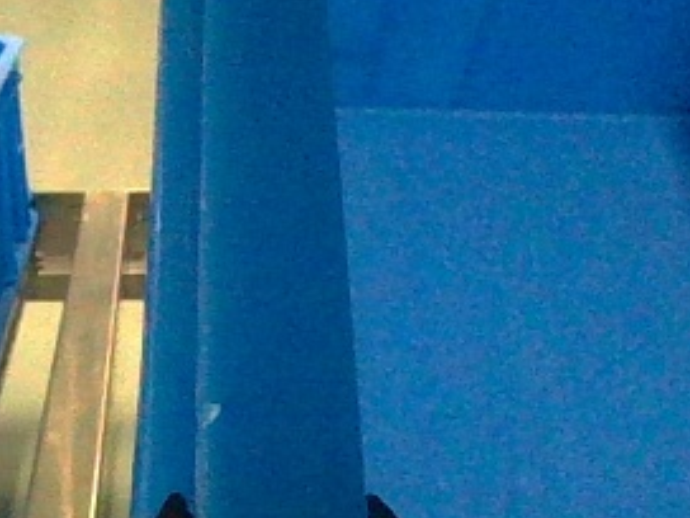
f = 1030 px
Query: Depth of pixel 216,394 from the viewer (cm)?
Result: 9.6cm
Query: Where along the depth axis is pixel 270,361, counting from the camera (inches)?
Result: 3.8in
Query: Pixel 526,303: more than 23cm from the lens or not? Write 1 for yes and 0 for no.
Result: 1
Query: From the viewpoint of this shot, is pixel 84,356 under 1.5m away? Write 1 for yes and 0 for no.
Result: 1
